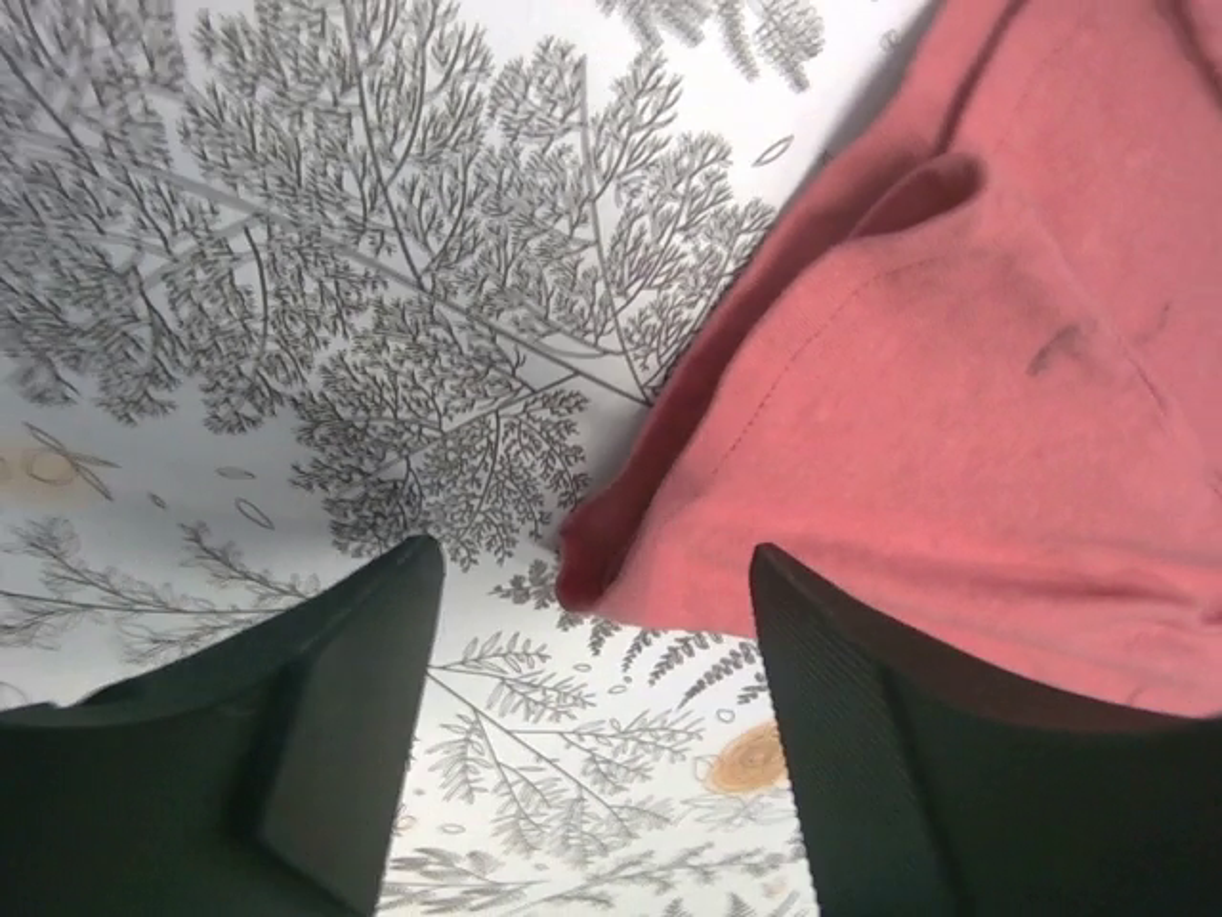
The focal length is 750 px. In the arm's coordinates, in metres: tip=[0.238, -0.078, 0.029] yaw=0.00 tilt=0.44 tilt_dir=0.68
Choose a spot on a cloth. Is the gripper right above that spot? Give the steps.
Cloth: pixel (965, 415)
Spot straight below the gripper: (560, 502)
Error right in the picture ≈ 0.101 m
Error up in the picture ≈ 0.007 m
Picture right, in the arm's axes = (cos(yaw), sin(yaw)) = (cos(0.00), sin(0.00)) = (1.000, 0.000)
Picture up, in the arm's axes = (-sin(yaw), cos(yaw)) = (0.000, 1.000)
Move = error right × picture right + error up × picture up = 0.101 × (1.000, 0.000) + 0.007 × (0.000, 1.000) = (0.101, 0.007) m
New position = tip + move = (0.238, -0.078) + (0.101, 0.007) = (0.339, -0.071) m
Distance to move = √(0.101² + 0.007²) = 0.101 m
Lined up (within 0.02 m)? 0.101 ≥ 0.02, so no
